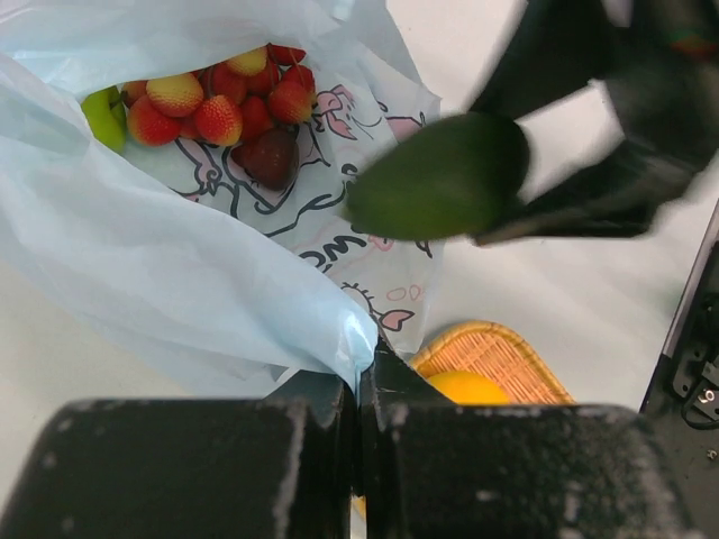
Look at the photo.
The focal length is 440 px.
(1) Distance of the spot at pixel (124, 363) from the lens? Report lengths in mm.
Solution: 332
(2) Please determine how far apart the spot at pixel (469, 352) and the spot at pixel (417, 383) are. Report lengths in mm.
Solution: 306
(3) camera to the spot at pixel (485, 194) distance pls
Report lengths in mm.
Solution: 191
(4) From where the camera is, is the spot at pixel (217, 96) the more distant one compared to the spot at pixel (503, 256)? Reply YES or NO.
Solution: NO.
(5) At what distance from the camera does the spot at pixel (242, 108) appear? Report lengths in mm.
Solution: 369
(6) What's the z-distance of the spot at pixel (417, 383) from the camera? Report lengths in mm.
Solution: 89
